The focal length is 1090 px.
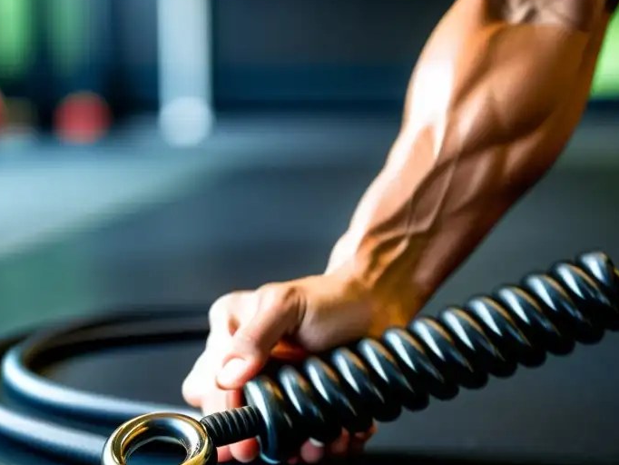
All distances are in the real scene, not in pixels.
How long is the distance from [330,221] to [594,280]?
2697mm

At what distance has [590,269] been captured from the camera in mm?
945

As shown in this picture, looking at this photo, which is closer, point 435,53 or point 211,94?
point 435,53

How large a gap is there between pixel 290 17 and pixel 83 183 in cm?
849

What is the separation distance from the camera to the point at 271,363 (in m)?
0.94

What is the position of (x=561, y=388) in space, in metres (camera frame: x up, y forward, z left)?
(-0.19, 1.35, -0.31)

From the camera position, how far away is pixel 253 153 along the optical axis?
782cm

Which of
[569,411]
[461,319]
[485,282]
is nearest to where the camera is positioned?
[461,319]

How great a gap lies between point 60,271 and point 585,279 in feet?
5.71

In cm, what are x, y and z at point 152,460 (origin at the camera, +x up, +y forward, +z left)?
(-21, 99, 14)

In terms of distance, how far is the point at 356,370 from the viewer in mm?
907

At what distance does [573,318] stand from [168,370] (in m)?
0.68

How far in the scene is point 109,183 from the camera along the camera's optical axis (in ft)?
18.0

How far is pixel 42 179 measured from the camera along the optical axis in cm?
576

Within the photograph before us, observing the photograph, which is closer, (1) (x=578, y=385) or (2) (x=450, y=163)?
(2) (x=450, y=163)

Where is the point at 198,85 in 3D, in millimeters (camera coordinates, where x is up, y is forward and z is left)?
(1849, 13776, 1404)

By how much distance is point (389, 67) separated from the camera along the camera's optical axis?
45.2ft

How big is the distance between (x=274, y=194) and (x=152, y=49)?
925 cm

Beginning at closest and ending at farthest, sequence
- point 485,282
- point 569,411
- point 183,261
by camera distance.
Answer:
point 569,411
point 485,282
point 183,261

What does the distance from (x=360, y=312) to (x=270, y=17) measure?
12.9 m

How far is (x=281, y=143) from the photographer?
9.15 meters

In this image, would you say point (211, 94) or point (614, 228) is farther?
point (211, 94)

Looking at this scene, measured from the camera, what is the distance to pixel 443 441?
1.10 meters
